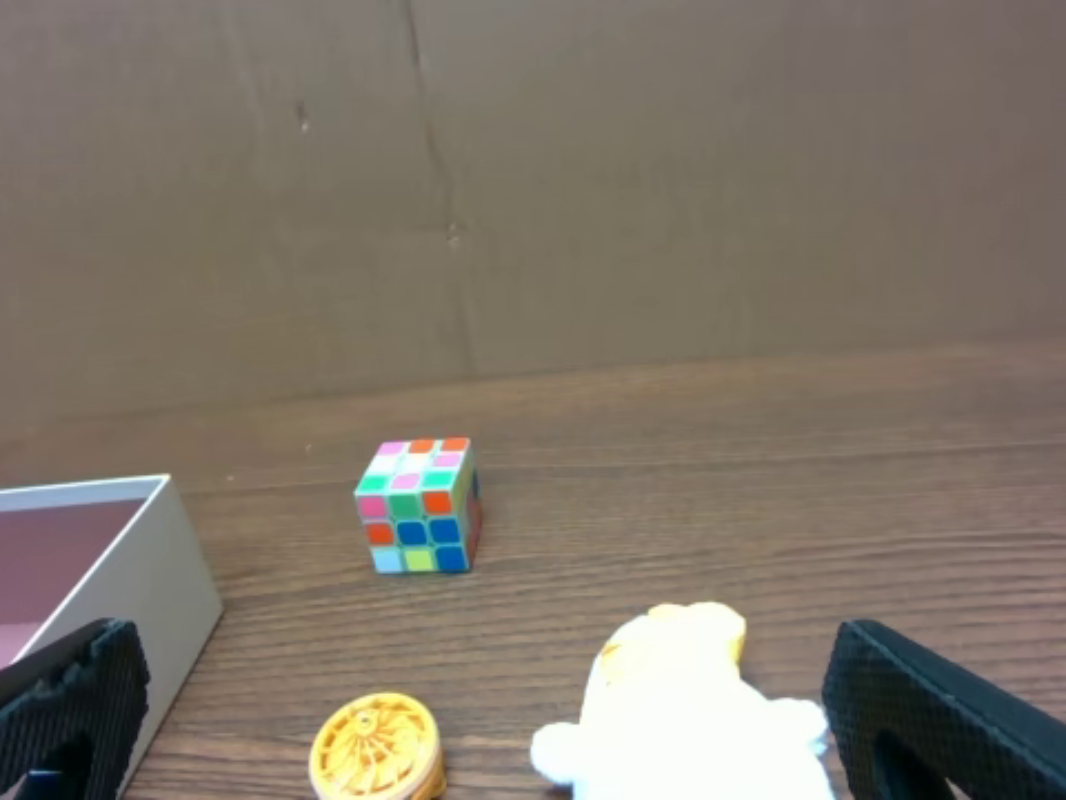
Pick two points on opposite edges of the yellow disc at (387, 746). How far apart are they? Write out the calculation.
Real span ≈ 5.1 cm
Opposite edges: (314, 746), (438, 746)
Span in the image = 438 - 314 = 124 px
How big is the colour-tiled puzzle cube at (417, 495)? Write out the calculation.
Real span ≈ 7.4 cm
Opposite edges: (414, 440), (422, 569)
Span in the image = √((422 - 414)² + (569 - 440)²) = 129 px
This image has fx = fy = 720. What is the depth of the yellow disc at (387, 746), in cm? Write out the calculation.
Depth = focal length · real span / span in the image = 720 · 5.1 / 124 = 29.6 cm
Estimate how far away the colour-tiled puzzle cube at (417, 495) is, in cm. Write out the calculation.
Depth = focal length · real span / span in the image = 720 · 7.4 / 129 = 41.3 cm
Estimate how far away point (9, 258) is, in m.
0.641
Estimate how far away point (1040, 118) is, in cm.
48.9
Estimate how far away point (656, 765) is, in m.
0.207
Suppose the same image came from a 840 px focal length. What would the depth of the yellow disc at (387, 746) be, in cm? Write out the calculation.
Depth = focal length · real span / span in the image = 840 · 5.1 / 124 = 34.5 cm
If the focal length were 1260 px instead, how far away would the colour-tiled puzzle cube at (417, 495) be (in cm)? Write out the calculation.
Depth = focal length · real span / span in the image = 1260 · 7.4 / 129 = 72.3 cm
